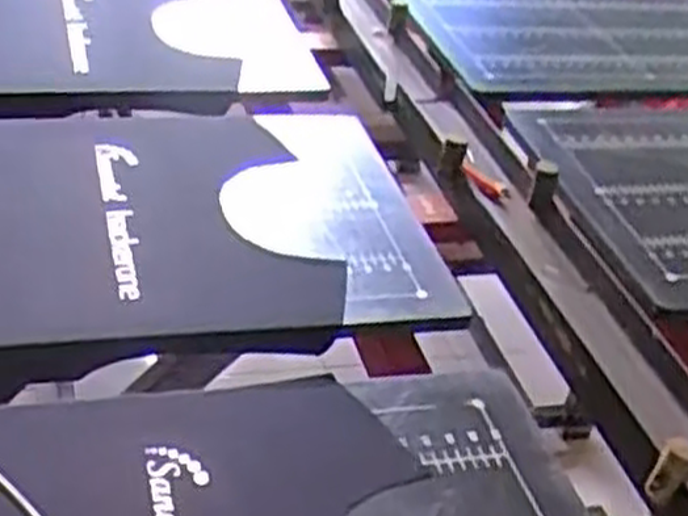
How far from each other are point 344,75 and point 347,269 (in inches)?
21.09

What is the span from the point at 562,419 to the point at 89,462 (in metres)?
1.55

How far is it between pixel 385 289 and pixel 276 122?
34.6 cm

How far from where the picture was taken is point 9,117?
3.809ft

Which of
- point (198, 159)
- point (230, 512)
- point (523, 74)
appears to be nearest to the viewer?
point (230, 512)

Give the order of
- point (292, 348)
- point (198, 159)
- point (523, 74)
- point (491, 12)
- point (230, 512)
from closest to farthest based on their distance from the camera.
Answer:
point (230, 512) < point (292, 348) < point (198, 159) < point (523, 74) < point (491, 12)

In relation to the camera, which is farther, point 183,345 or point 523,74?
point 523,74

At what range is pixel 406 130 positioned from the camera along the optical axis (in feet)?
4.56

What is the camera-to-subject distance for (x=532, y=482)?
80.8 cm

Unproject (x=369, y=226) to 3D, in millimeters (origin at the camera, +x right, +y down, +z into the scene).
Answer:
(27, -34, 1077)

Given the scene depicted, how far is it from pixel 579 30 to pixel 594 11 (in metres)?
0.10

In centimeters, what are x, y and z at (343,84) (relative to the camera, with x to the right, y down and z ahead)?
(-0.2, -24.7, 143.8)

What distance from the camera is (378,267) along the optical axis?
39.54 inches

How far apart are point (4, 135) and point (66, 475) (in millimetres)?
575

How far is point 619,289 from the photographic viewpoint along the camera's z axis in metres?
1.01

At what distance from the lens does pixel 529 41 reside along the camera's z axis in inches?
62.57

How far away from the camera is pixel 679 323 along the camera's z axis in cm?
101.9

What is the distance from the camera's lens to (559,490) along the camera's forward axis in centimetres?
80.3

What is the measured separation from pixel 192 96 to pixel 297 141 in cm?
16.8

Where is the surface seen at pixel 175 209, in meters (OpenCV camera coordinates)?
(-0.176, -0.051, 1.037)

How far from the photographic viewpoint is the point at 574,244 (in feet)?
3.50

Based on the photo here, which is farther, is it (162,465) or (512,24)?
(512,24)

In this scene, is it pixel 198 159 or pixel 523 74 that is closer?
pixel 198 159
